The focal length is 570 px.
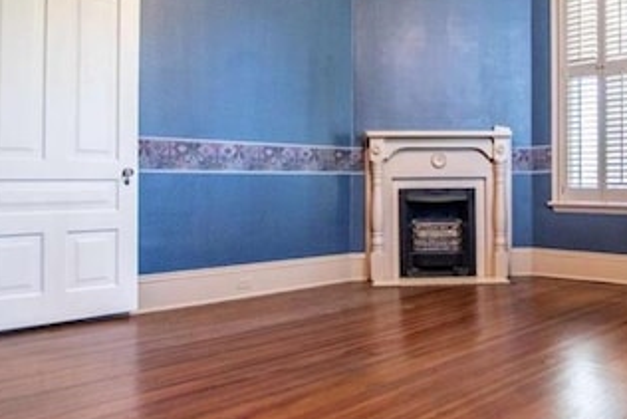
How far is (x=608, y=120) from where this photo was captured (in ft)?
13.8

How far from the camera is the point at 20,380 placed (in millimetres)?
2768

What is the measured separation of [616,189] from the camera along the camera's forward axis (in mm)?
4203

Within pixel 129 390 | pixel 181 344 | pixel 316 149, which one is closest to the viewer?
pixel 129 390

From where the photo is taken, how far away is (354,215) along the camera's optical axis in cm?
502

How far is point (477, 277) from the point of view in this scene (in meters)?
4.66

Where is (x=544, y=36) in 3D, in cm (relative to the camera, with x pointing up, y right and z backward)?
(152, 204, -461)

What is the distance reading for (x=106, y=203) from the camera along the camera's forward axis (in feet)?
12.7

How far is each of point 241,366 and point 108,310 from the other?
1.45 meters

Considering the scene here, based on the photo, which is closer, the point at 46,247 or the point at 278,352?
the point at 278,352

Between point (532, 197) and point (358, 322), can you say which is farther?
point (532, 197)

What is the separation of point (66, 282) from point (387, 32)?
3.09 meters

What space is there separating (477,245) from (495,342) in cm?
190

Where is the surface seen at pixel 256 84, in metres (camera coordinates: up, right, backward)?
(0.98, -0.40, -4.53)

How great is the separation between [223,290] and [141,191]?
2.98 feet

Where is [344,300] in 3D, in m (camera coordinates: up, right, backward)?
(-0.65, 0.25, -4.17)

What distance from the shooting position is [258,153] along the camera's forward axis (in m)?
4.57

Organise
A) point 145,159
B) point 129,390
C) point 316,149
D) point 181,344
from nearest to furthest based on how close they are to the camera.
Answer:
point 129,390, point 181,344, point 145,159, point 316,149

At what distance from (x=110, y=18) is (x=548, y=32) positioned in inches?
133

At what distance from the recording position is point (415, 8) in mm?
4838

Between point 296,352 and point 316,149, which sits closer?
point 296,352

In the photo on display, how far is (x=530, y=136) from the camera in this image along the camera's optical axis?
475 cm

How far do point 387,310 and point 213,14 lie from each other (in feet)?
8.15
